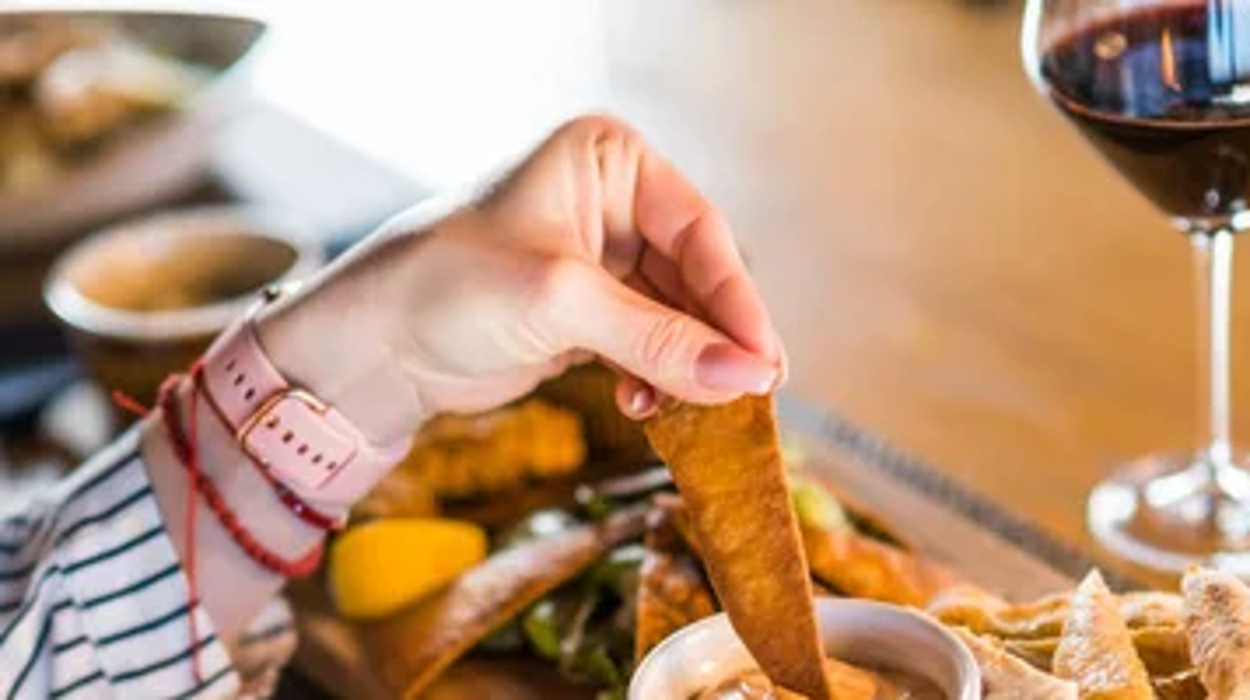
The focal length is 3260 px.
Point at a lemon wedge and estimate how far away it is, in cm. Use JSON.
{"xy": [397, 565], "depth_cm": 95.6}
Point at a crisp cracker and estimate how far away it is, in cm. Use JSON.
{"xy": [747, 533], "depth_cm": 82.2}
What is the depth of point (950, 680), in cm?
80.8
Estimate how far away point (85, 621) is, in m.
0.934
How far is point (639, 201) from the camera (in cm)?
88.0
